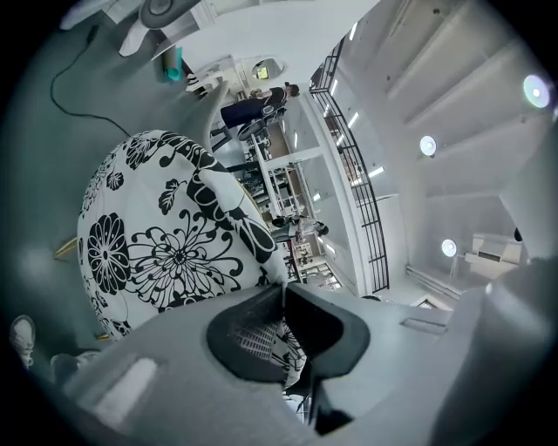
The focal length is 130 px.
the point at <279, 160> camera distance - 11.3 feet
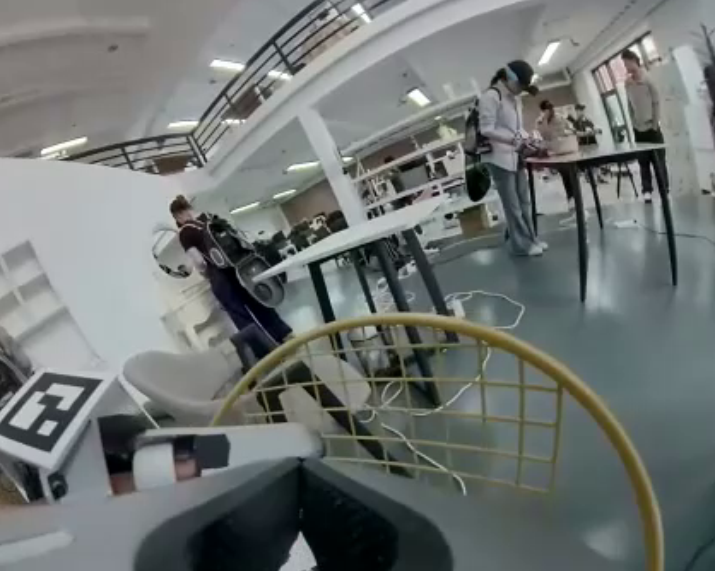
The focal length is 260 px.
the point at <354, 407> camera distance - 1.7 feet
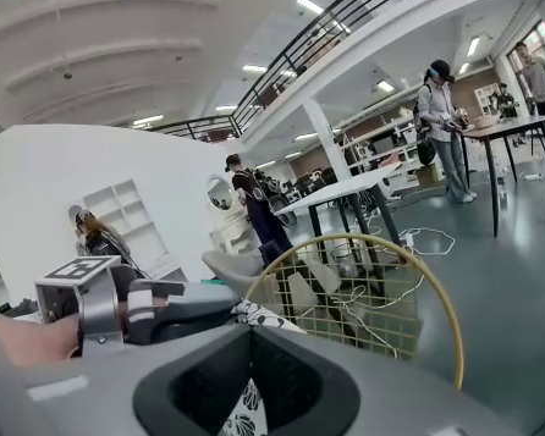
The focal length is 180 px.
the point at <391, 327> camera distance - 2.6 feet
